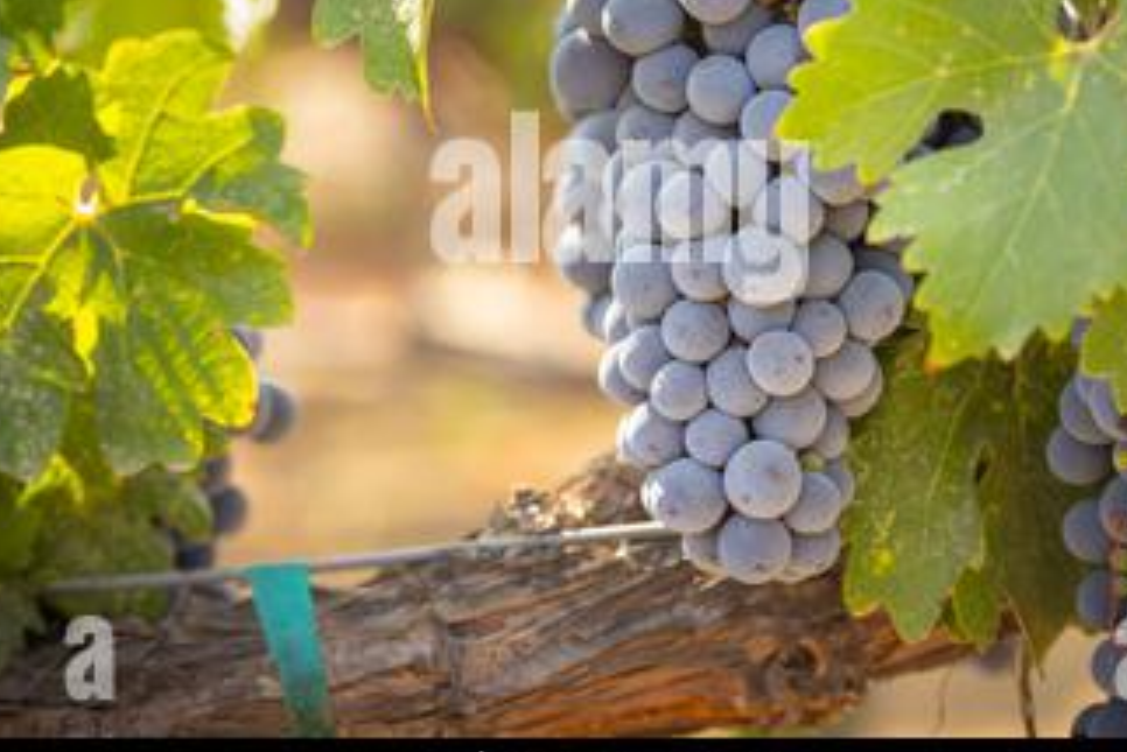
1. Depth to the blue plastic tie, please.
~0.613 m
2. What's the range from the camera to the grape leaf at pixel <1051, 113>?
~0.503 m
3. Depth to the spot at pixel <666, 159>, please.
~0.560 m
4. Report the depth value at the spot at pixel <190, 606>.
~0.640 m
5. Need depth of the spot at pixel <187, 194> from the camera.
~0.585 m
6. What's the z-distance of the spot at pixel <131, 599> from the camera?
~0.634 m
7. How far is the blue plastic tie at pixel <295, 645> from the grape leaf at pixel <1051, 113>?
~0.196 m
